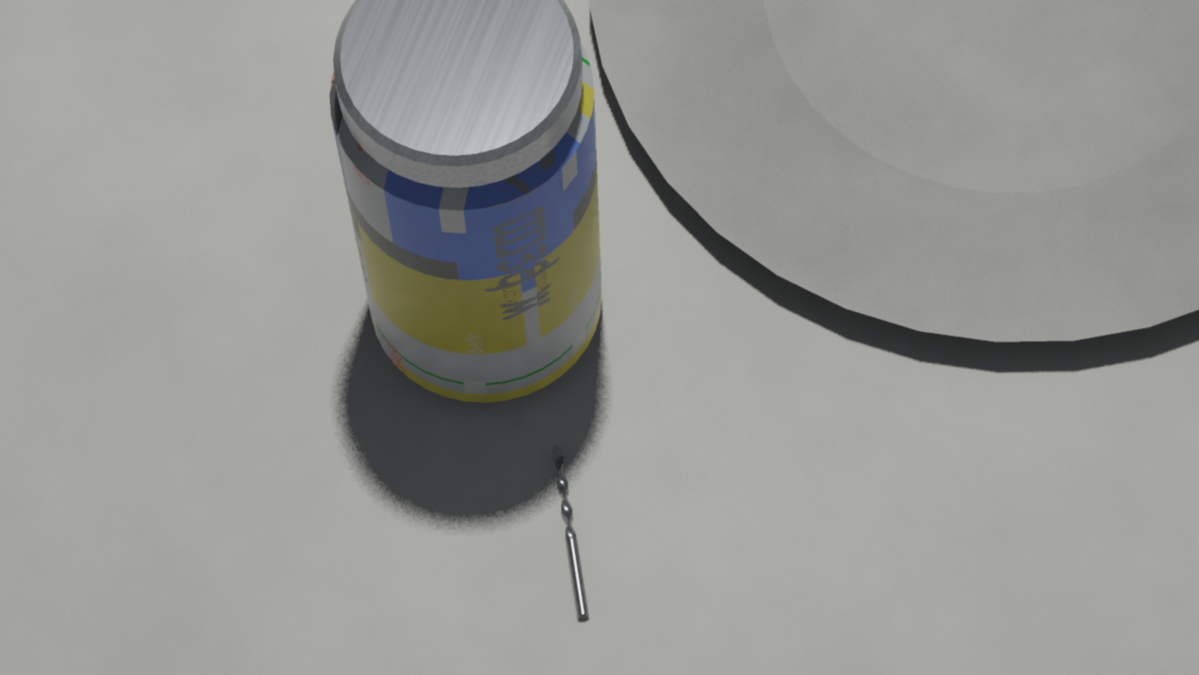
Could you figure out which of the jar at (471, 187) and pixel (244, 234) is farther away?
Answer: pixel (244, 234)
Could you estimate how far pixel (424, 217) is from the camera? A rough figure will do.
Answer: 75 cm
What's the depth to pixel (893, 49)? A rough figure will do.
Answer: 90 cm
Please report the distance between the lens and pixel (428, 31). A rough figure will do.
Answer: 74 cm
